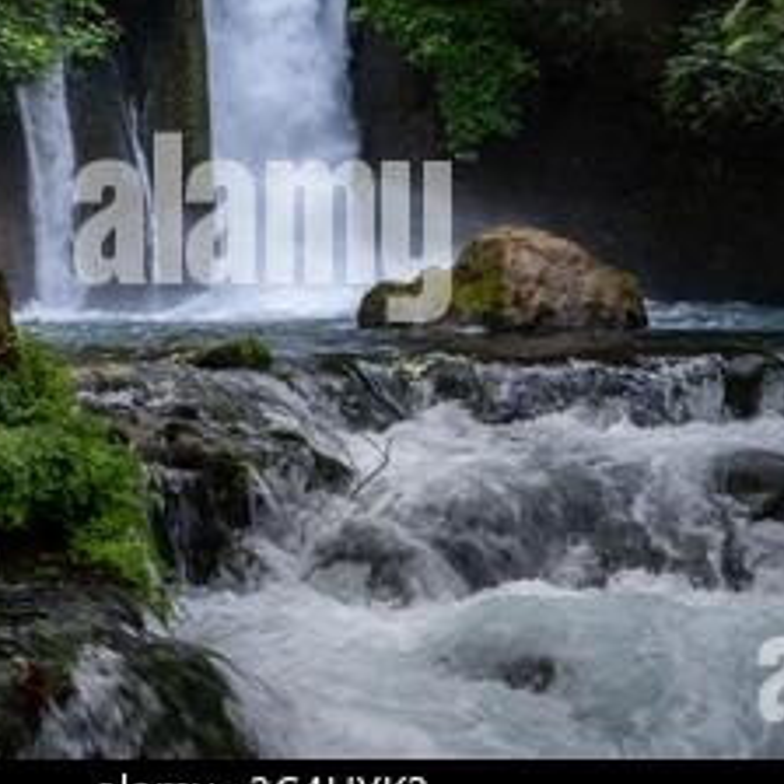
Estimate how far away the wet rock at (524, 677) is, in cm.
575.0
